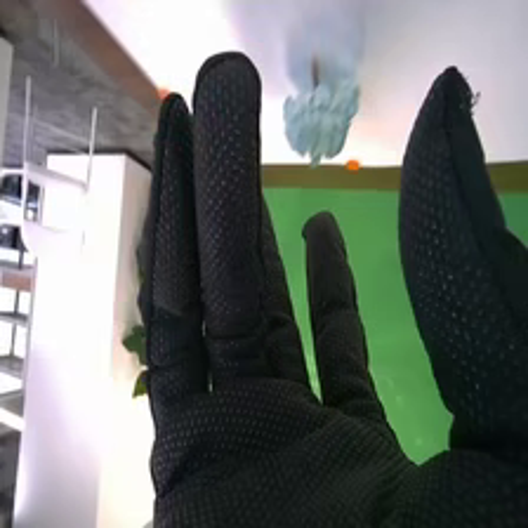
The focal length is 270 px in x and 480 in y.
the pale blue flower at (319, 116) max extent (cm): 3.7
